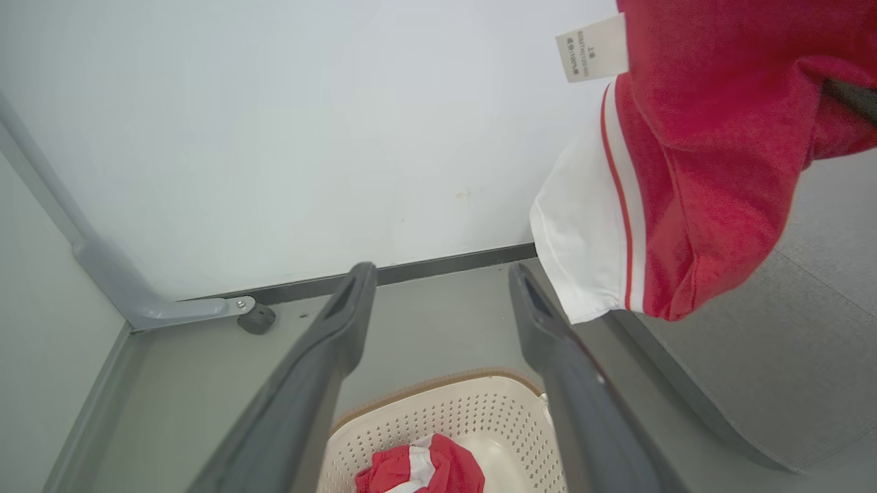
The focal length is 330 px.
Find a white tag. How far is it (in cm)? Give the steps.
Pixel: (593, 47)
Edges: (561, 58), (626, 42)
Apparent span = √((626 − 561)² + (58 − 42)²) = 67 px
True span ≈ 3.0 cm
Distance from the camera = focal length × true span / apparent span = 330 × 3.0 / 67 = 14.8 cm
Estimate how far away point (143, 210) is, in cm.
50.8
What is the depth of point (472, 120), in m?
0.57
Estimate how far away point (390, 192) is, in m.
0.62
